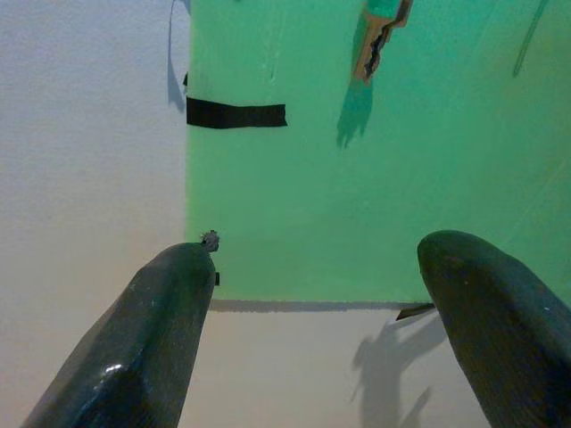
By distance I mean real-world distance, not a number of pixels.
pixel (100, 45) distance from pixel (419, 24):
181 millimetres
pixel (312, 413) vs pixel (374, 217) depth delta:
240 millimetres
pixel (256, 289) depth (from camera):
341 millimetres
